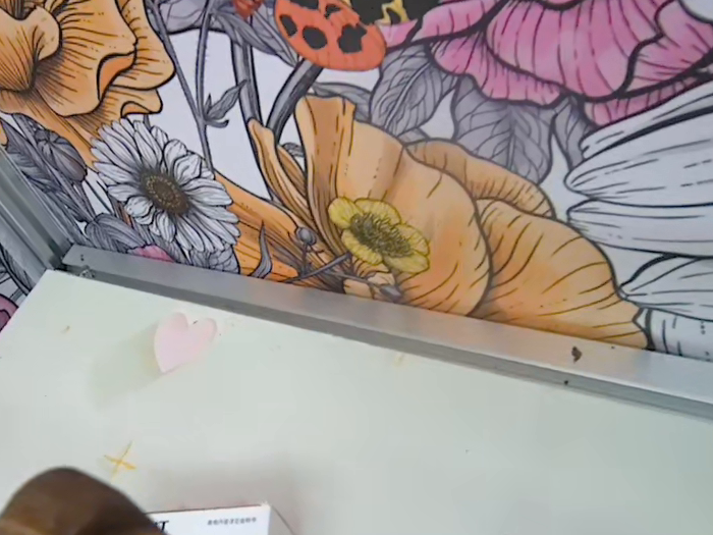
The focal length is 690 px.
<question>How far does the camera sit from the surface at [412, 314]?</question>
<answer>433 mm</answer>
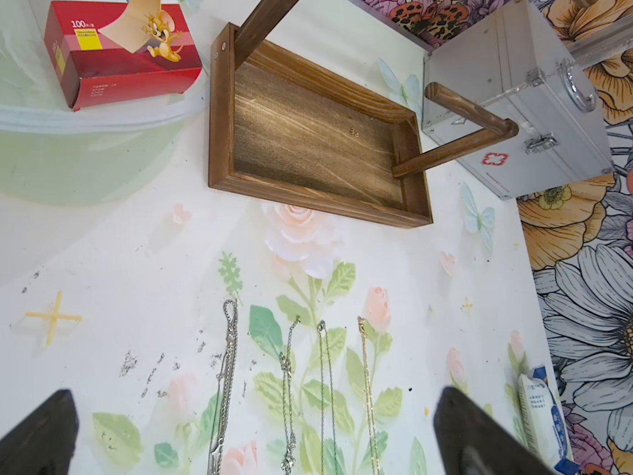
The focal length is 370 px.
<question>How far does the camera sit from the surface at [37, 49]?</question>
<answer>243 mm</answer>
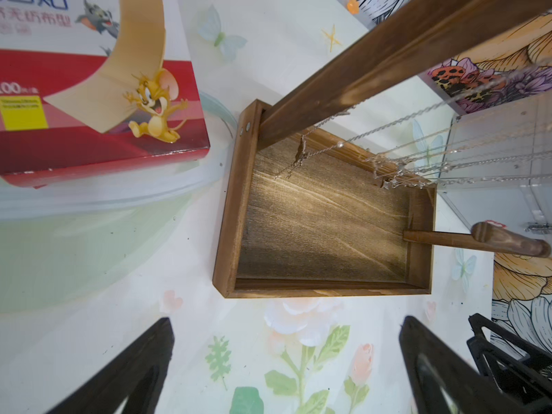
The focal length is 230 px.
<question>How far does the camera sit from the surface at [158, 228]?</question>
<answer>191 mm</answer>
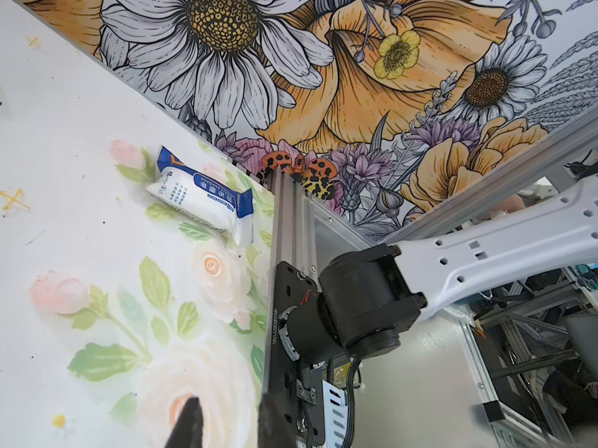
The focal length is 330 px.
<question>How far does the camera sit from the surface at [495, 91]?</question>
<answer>556 mm</answer>
